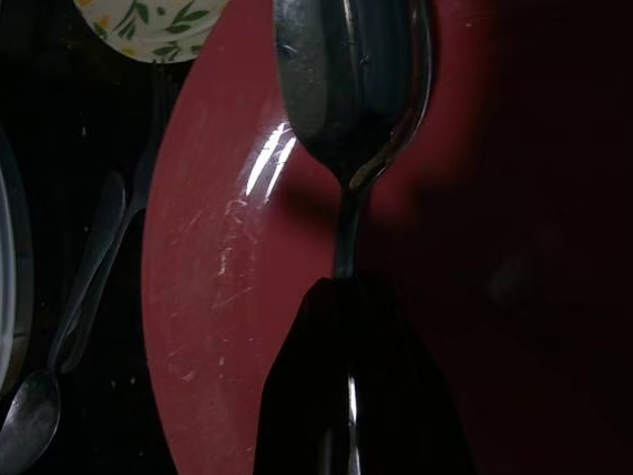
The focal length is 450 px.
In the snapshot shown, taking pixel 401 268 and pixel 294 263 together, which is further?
pixel 294 263

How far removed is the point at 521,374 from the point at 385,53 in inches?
2.85

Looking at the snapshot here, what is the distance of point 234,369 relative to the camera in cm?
14.6

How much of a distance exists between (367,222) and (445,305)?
0.027 m

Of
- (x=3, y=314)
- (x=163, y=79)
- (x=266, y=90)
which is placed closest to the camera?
(x=266, y=90)

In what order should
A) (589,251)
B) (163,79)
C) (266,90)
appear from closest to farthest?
(589,251), (266,90), (163,79)

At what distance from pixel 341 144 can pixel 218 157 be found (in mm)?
54

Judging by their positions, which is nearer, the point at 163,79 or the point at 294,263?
the point at 294,263

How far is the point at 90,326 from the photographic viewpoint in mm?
220

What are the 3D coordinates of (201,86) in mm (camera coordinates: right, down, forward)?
(-35, -46, 134)

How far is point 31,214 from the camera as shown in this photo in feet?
0.832

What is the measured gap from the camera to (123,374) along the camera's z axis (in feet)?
0.673

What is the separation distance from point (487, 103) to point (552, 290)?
0.138 feet

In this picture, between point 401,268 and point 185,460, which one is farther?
point 185,460

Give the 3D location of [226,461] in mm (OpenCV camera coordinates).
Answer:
(-29, 72, 145)

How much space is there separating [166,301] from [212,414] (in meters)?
0.040

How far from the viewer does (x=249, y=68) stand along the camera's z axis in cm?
12.9

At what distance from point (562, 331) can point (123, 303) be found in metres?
0.178

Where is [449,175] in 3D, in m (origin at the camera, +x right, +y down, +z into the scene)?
(0.031, -0.014, 0.104)

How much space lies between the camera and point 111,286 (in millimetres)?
209

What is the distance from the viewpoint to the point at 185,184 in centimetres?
14.6

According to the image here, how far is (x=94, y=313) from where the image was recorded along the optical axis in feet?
0.714

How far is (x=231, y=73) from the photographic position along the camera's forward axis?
5.15 inches
